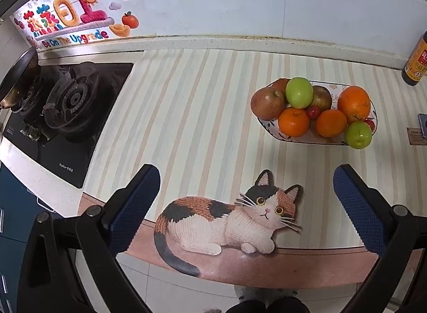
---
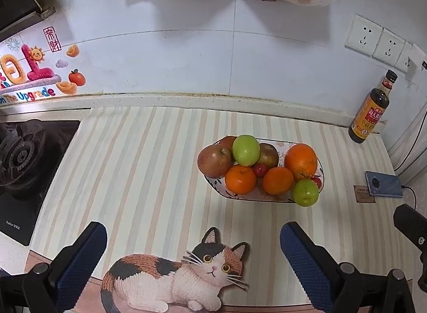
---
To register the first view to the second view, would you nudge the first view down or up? down
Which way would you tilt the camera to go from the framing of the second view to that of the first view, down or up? down
